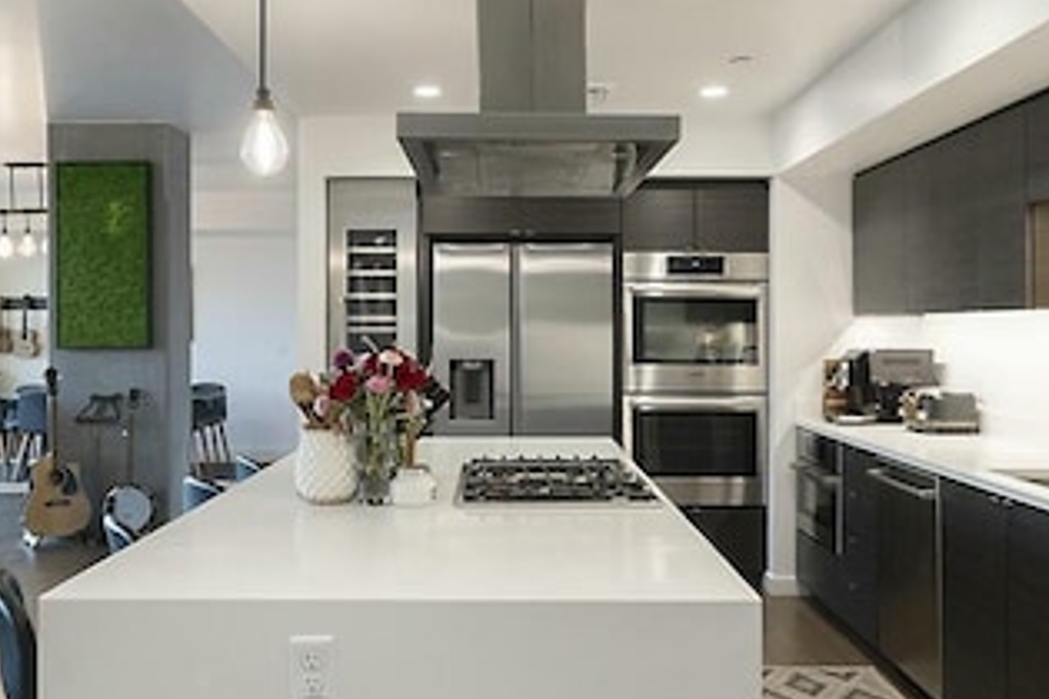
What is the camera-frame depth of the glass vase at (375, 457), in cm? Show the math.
Edges: (376, 420), (383, 503)
Actual size across the line of sight ~ 21.5 cm
Apparent size = sqrt((383 - 376)**2 + (503 - 420)**2) = 83 px
Focal length ~ 980 px
Depth = focal length * actual size / apparent size = 980 * 21.5 / 83 = 253.9 cm
